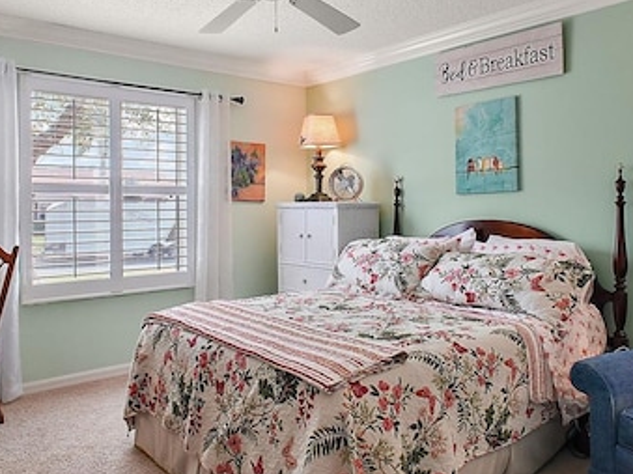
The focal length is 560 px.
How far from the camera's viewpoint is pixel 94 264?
4.10 metres

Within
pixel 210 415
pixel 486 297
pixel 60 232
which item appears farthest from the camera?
pixel 60 232

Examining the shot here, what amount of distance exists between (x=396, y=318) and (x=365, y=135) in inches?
90.5

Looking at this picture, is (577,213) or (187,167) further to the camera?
(187,167)

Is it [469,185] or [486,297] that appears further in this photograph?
[469,185]

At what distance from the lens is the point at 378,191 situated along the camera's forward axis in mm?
4653

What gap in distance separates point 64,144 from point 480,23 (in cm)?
304

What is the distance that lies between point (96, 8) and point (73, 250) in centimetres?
169

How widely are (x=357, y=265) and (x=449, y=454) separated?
1.79 metres

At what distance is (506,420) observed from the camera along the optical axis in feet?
7.99

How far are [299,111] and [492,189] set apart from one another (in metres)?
2.14

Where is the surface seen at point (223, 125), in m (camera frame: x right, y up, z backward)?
(-0.79, 0.94, -4.61)

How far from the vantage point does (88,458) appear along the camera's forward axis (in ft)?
9.43

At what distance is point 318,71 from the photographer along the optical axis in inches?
198

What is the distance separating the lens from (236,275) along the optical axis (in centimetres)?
485

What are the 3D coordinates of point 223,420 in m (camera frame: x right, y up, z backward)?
(-0.37, -0.72, -2.23)

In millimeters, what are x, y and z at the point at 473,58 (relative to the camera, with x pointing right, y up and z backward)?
(1092, 1253, -3855)

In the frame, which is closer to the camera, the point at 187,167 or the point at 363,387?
the point at 363,387

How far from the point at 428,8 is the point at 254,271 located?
2.62 metres

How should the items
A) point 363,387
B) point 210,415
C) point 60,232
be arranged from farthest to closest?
point 60,232
point 210,415
point 363,387

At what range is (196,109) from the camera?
4.53 m

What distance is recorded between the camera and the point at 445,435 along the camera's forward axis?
6.95 ft

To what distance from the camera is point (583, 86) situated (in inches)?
132
